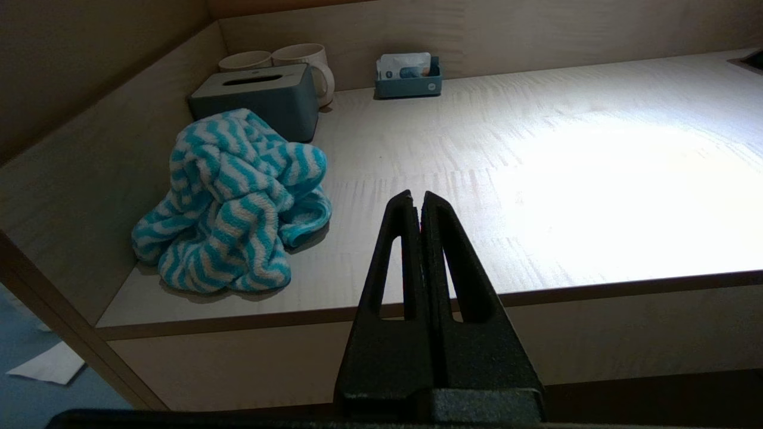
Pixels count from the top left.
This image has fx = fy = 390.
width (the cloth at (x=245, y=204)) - 13 cm
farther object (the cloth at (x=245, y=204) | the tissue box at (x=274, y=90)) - The tissue box
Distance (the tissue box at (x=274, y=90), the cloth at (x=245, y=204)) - 24 cm
